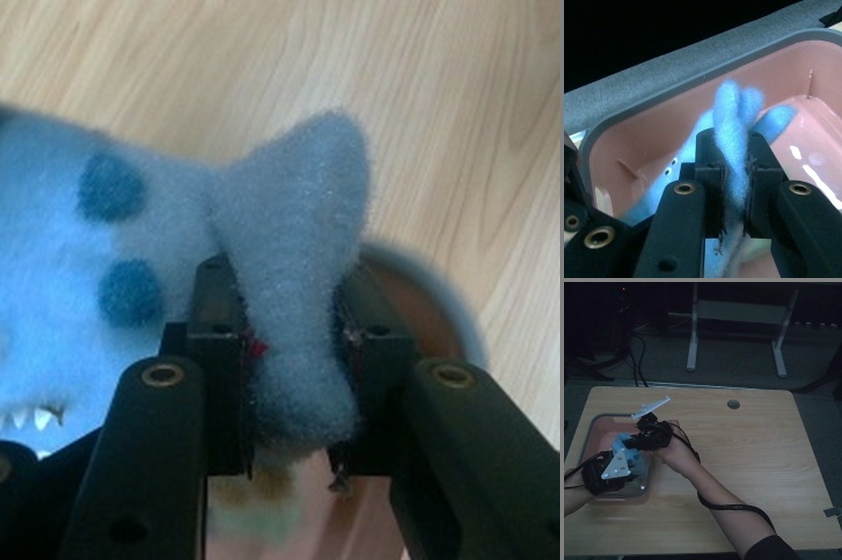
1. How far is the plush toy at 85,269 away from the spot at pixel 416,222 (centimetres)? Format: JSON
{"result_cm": 17.1}
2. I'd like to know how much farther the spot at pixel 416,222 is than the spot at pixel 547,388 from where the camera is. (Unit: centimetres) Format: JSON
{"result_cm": 3.3}
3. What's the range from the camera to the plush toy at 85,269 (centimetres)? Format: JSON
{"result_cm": 9.3}
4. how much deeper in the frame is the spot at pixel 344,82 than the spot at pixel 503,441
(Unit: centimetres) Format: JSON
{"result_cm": 20.4}
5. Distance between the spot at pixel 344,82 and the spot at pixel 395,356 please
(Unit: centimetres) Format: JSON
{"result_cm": 22.1}
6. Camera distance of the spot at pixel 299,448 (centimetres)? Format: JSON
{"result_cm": 8.2}
